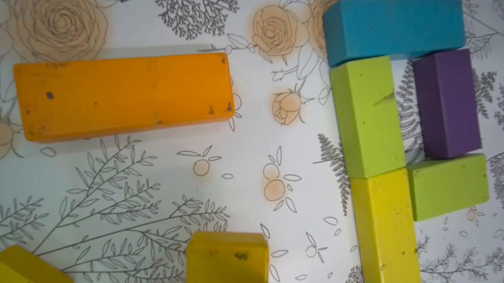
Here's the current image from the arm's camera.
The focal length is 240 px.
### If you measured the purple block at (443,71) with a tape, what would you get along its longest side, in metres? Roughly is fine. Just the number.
0.06

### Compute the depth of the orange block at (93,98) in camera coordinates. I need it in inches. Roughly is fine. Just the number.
4

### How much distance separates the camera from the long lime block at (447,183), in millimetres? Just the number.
143

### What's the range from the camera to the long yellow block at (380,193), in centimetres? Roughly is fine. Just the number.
13

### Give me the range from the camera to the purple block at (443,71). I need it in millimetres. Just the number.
141

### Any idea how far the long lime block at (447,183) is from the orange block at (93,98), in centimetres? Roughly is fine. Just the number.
20

